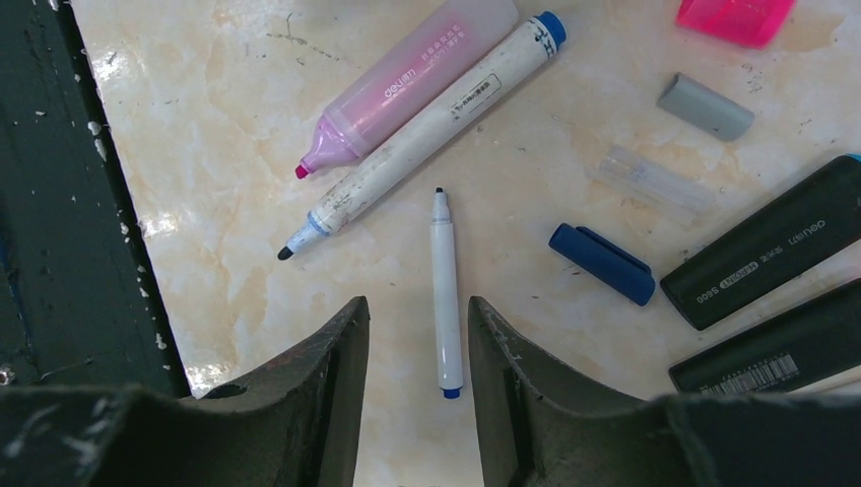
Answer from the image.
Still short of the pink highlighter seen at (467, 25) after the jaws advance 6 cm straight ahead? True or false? true
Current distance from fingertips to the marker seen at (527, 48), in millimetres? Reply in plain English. Straight-line range from the fingertips to the marker seen at (527, 48): 98 mm.
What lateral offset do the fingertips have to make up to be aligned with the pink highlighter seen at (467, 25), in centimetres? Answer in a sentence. Laterally, the pink highlighter seen at (467, 25) lies away from the gripper tips by 1.7 cm right.
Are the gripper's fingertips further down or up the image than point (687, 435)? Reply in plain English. In the image, the gripper's fingertips appear further up.
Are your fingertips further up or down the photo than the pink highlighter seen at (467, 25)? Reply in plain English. In the photo, the fingertips appear further down.
